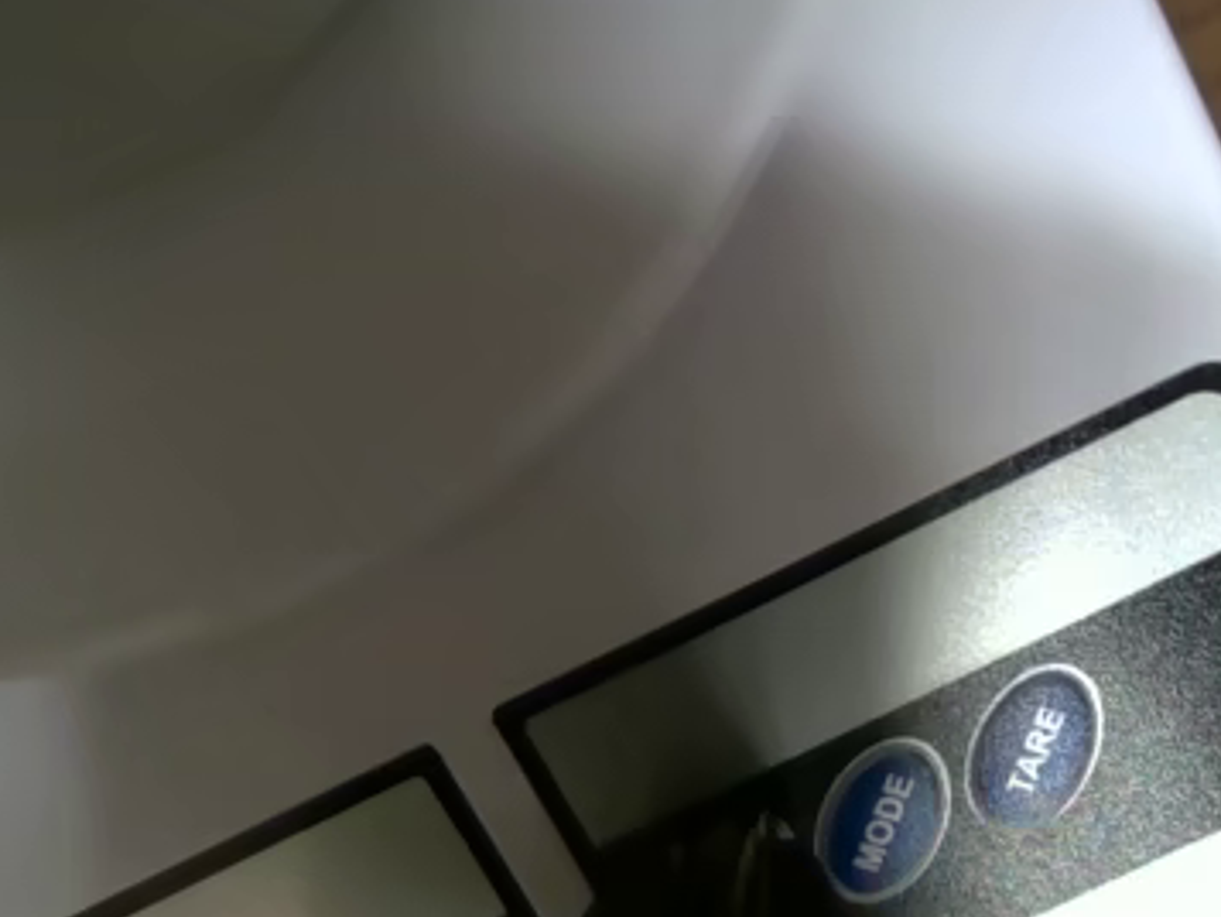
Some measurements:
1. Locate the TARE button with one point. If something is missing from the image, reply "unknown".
(1038, 747)
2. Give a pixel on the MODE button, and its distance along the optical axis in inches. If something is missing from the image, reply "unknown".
(870, 812), 4 in
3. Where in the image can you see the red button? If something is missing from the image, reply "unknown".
unknown
